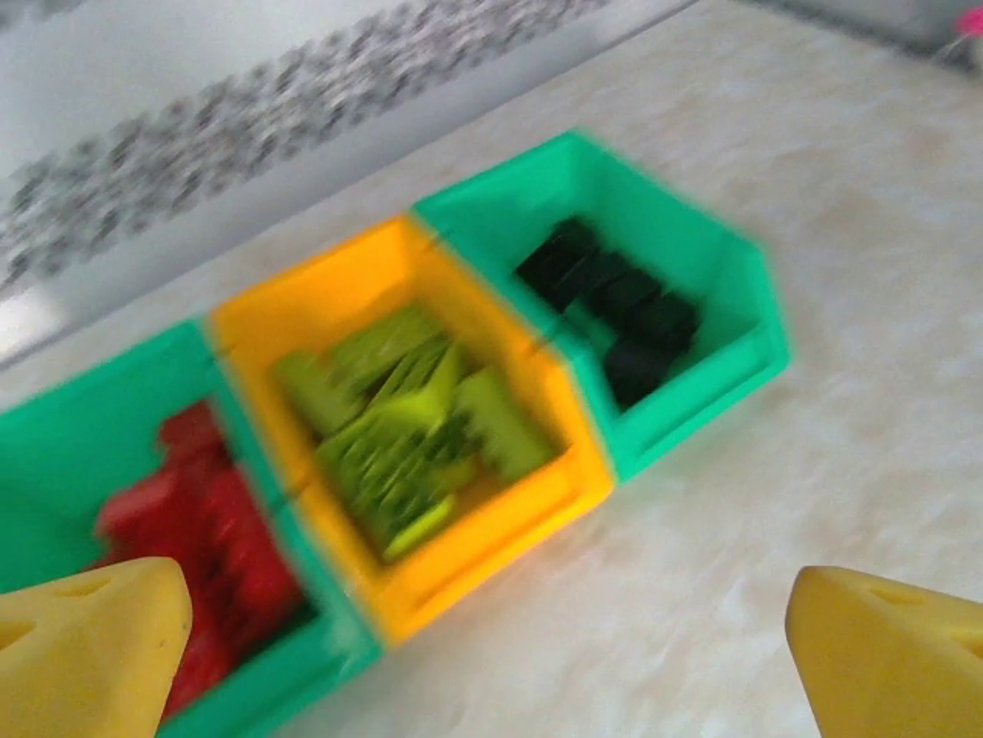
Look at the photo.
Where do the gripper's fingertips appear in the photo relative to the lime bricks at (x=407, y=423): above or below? Below
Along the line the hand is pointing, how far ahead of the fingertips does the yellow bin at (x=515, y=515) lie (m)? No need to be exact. Approximately 0.14m
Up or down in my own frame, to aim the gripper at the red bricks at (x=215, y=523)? Down
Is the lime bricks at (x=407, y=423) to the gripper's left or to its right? Left
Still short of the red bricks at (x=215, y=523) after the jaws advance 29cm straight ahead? No
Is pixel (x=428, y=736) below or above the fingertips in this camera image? Below
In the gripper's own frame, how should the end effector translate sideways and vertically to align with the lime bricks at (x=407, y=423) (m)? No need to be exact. 0.04m to the left; 0.08m down
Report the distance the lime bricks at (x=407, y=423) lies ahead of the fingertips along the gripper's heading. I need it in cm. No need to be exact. Approximately 18cm
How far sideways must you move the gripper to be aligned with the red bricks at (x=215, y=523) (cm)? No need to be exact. 12cm to the left
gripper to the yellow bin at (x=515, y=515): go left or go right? Right
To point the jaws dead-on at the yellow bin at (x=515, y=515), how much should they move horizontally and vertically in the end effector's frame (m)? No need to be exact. 0.01m to the right; 0.10m down
